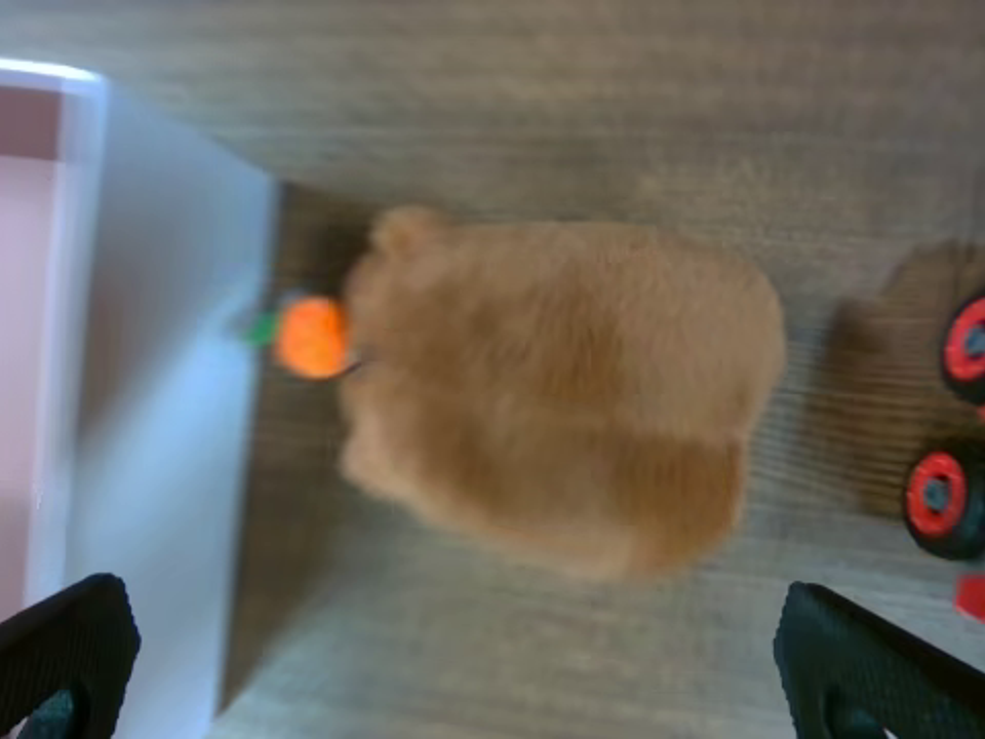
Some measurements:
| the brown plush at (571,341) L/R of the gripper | right |
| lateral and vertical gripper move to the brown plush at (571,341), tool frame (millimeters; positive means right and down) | (23, -21) |
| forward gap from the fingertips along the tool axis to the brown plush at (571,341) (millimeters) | 49 |
